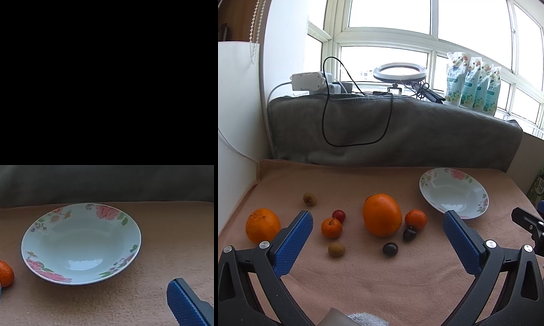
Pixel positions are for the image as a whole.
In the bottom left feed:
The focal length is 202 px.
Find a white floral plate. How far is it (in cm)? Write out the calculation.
Position in the image: (81, 243)
Endpoints: (21, 248), (141, 239)
Span in pixels = sqrt((141 - 21)^2 + (248 - 239)^2) = 120 px
Actual span: about 17.8 cm
Distance = focal length * actual span / span in pixels = 202 * 17.8 / 120 = 30.0 cm
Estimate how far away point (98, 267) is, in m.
0.273
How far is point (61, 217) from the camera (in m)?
0.360
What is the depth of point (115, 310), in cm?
22.7
